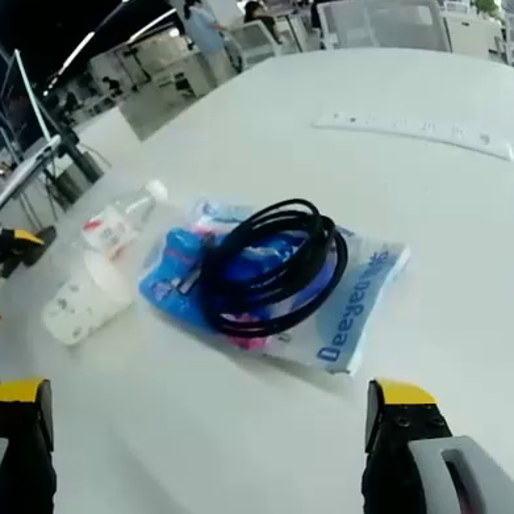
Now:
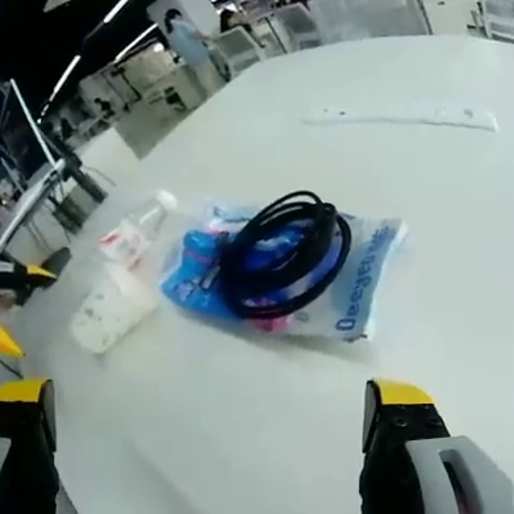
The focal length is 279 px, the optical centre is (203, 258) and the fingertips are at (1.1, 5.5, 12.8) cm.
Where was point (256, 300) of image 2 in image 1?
[237, 314]
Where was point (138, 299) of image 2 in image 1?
[114, 293]
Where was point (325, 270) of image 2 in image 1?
[315, 290]
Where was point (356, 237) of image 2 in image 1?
[353, 257]
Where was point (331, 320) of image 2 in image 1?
[315, 347]
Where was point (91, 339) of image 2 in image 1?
[62, 331]
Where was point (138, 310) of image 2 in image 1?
[113, 305]
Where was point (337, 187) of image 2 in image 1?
[338, 196]
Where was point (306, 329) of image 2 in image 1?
[287, 352]
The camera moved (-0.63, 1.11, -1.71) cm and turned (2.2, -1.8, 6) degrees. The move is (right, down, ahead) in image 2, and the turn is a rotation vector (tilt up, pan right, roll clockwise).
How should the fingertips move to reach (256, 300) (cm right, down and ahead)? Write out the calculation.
In image 1: (237, 314)
Lens distortion: small
With the camera's turn undone = (237, 314) rotated by (-2.2, 1.8, -6) degrees = (253, 321)
Shift in y = 321 - 300 = 21 px
Pixels from centre = 321 - 258 = 63 px
Depth = (focal length * move down - pixels from centre * move ahead) / shift = (279 * 1.11 - 63 * (-1.71)) / 21 = (309.69 - (-107.73)) / 21 = 417.42 / 21 = 19.9 cm
Right of the camera = (x - centre x) * depth / focal length = (256 - 203) * 19.9 / 279 = 3.8 cm
Down from the camera = (y - centre y) * depth / focal length = (300 - 258) * 19.9 / 279 = 3.0 cm
From the fingertips = (right, down, depth) - fingertips = (3.8, 3.0, 19.9) - (1.1, 5.5, 12.8) = (2.7, -2.5, 7.1) cm
Between the fingers? no
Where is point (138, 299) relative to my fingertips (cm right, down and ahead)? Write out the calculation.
In image 1: (114, 293)
Lens distortion: too large to triangulate
Depth ≈ 26.6 cm
Right of the camera ≈ -6.4 cm
Down from the camera ≈ 4.0 cm
From the fingertips = (right, down, depth) - fingertips = (-6.4, 4.0, 26.6) - (1.1, 5.5, 12.8) = (-7.5, -1.5, 13.8) cm
Between the fingers? no
